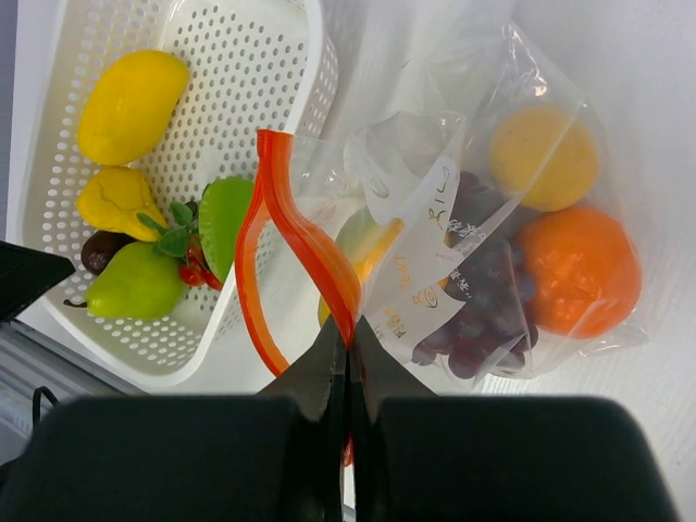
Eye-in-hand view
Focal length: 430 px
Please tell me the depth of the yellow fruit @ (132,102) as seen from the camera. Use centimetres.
36
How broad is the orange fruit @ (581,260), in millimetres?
63
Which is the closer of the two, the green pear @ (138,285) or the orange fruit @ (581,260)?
orange fruit
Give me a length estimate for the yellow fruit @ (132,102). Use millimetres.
112
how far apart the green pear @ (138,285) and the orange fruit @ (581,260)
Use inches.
14
